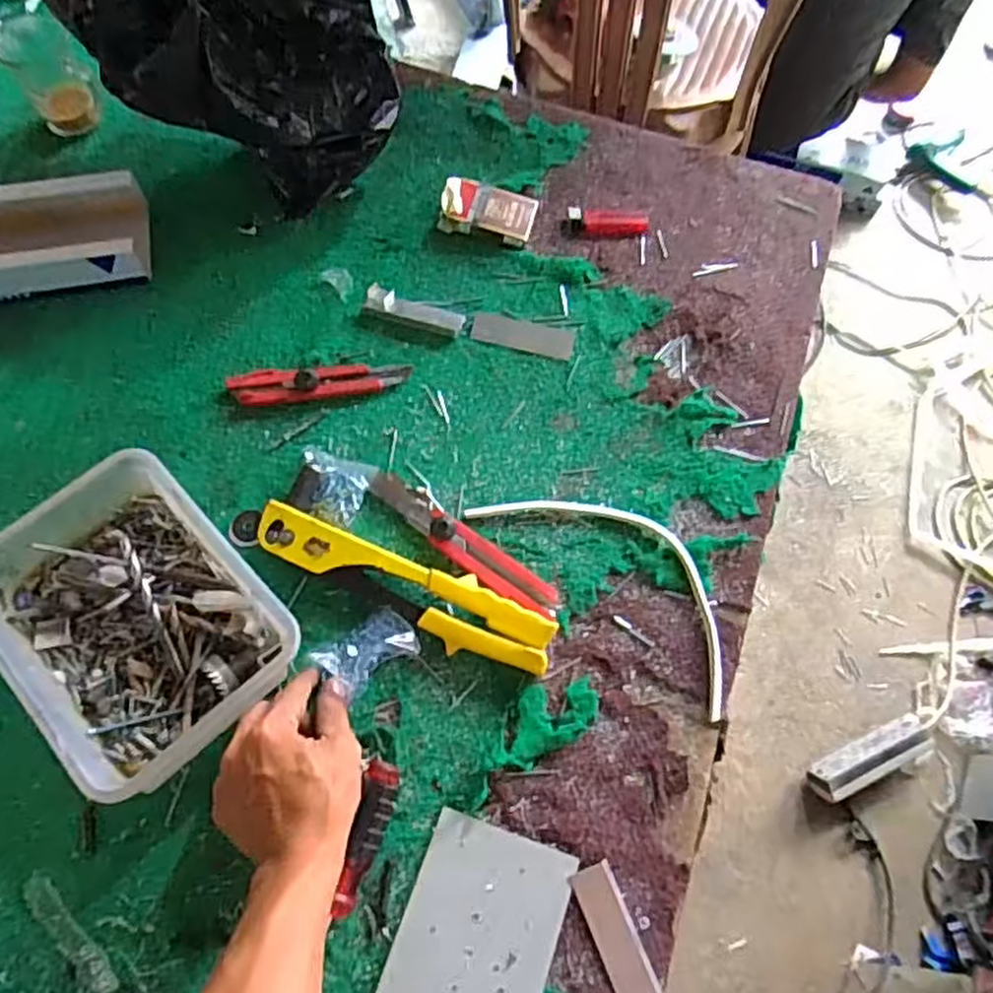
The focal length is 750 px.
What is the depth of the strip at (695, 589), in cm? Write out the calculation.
Edges: (468, 509), (721, 721)
Real size parallel to the image plane: about 26.7 cm
Size in pixels = sqrt((721 - 468)^2 + (721 - 509)^2) = 330 px
Distance = focal length * real size / size in pixels = 750 * 26.7 / 330 = 60.7 cm
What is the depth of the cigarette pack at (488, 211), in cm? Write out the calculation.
Edges: (440, 201), (535, 223)
Real size parallel to the image plane: about 9.6 cm
Size in pixels = sqrt((535 - 440)^2 + (223 - 201)^2) = 98 px
Distance = focal length * real size / size in pixels = 750 * 9.6 / 98 = 73.5 cm
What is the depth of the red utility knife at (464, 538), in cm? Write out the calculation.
Edges: (373, 477), (556, 615)
Real size parallel to the image plane: about 18.5 cm
Size in pixels = sqrt((556 - 373)^2 + (615 - 477)^2) = 229 px
Distance = focal length * real size / size in pixels = 750 * 18.5 / 229 = 60.6 cm
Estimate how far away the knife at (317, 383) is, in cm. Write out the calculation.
Edges: (225, 387), (407, 376)
Real size parallel to the image plane: about 16.2 cm
Size in pixels = sqrt((407 - 225)^2 + (387 - 376)^2) = 182 px
Distance = focal length * real size / size in pixels = 750 * 16.2 / 182 = 66.8 cm
